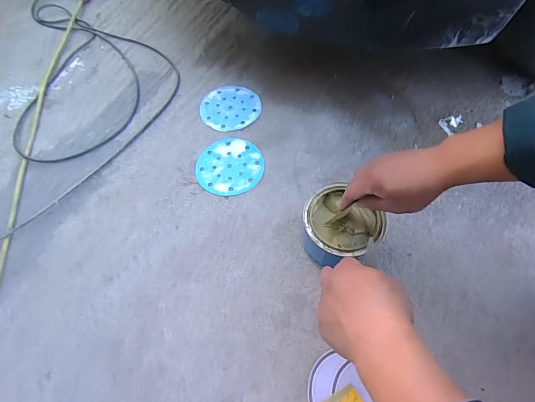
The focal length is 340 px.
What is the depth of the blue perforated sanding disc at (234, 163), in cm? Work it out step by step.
Edges: (195, 167), (264, 167)
Physical span ≈ 14.9 cm
Span in the image = 264 - 195 = 69 px
Distance from the camera = focal length · physical span / span in the image = 340 · 14.9 / 69 = 73.4 cm
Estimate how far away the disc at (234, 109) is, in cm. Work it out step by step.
Edges: (199, 108), (262, 108)
Physical span ≈ 14.9 cm
Span in the image = 262 - 199 = 63 px
Distance from the camera = focal length · physical span / span in the image = 340 · 14.9 / 63 = 80.4 cm
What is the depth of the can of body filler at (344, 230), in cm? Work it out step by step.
Edges: (333, 183), (333, 267)
Physical span ≈ 14.6 cm
Span in the image = 267 - 183 = 84 px
Distance from the camera = focal length · physical span / span in the image = 340 · 14.6 / 84 = 59.1 cm
